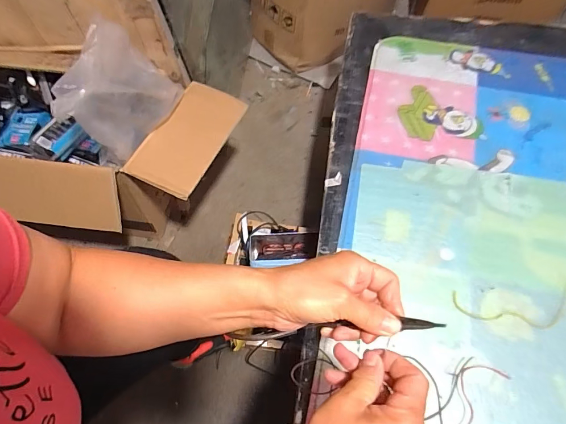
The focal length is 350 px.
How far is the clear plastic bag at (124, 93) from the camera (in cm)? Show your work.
Edge pixels: (87, 31), (178, 101)
True size ≈ 19.4 cm
Apparent size = √((178 - 87)² + (101 - 31)²) = 115 px
Distance from the camera = focal length · true size / apparent size = 350 · 19.4 / 115 = 59.0 cm
